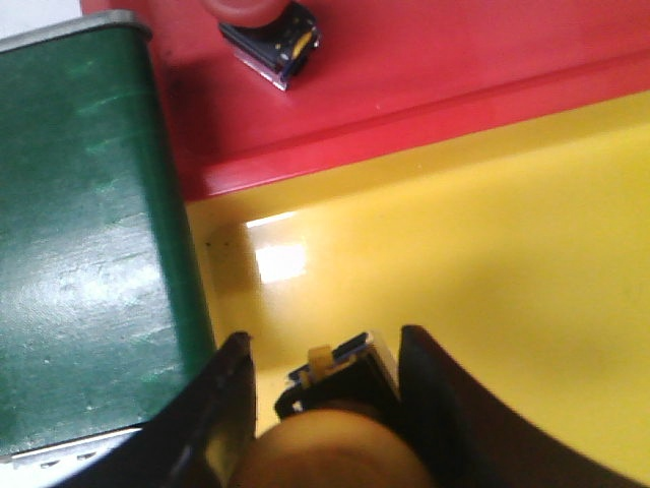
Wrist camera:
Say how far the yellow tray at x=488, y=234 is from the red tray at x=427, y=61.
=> 9.1 cm.
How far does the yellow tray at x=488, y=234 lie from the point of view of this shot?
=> 24.8 cm.
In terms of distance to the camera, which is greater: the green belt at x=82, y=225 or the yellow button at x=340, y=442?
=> The green belt.
